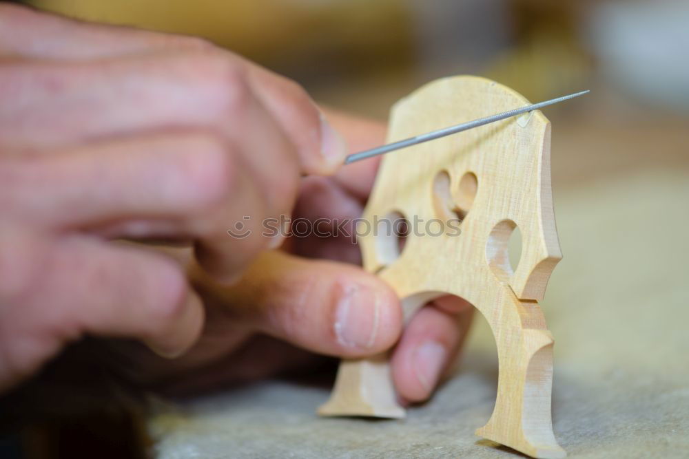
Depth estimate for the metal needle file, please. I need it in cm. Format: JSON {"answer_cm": 25.8}
